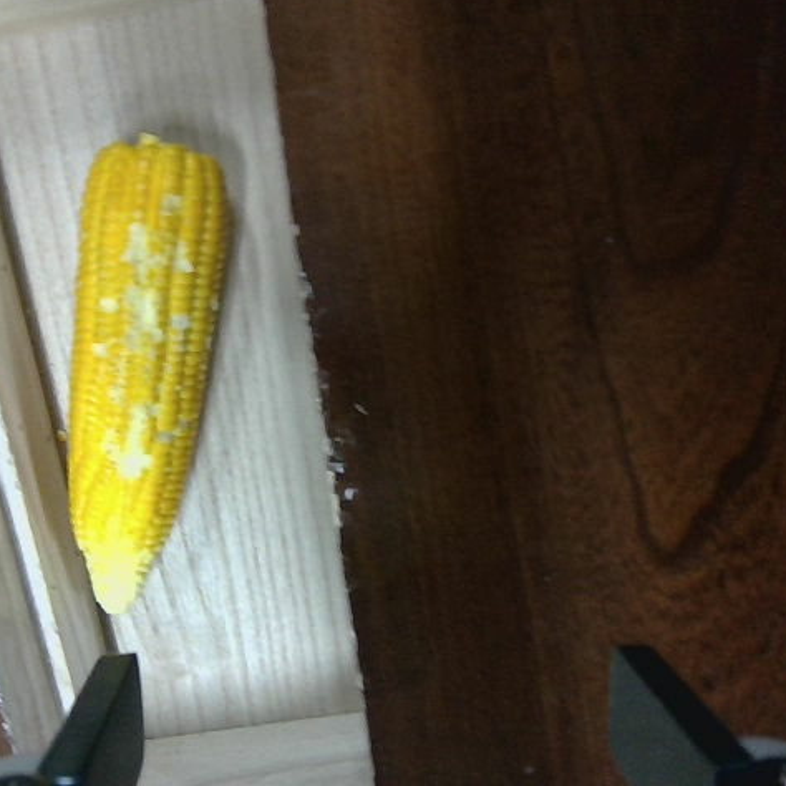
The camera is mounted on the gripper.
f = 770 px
Tell me how the hand must move, in its own frame, to be at the corn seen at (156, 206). (in cm) -> 6.4 cm left, 10.7 cm up, 10.5 cm forward
